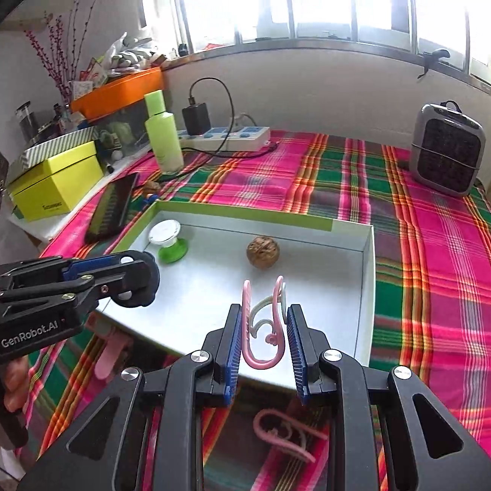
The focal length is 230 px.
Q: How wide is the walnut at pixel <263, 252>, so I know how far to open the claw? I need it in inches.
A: around 1.2 inches
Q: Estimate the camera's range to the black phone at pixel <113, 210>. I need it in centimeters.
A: around 30.4 centimeters
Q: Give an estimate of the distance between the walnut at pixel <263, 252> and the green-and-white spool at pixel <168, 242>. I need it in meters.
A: around 0.096 meters
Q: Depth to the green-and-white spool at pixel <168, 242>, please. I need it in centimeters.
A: around 21.8 centimeters
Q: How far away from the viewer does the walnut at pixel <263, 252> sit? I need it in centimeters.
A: around 20.1 centimeters
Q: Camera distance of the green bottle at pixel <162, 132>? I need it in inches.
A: around 12.5 inches
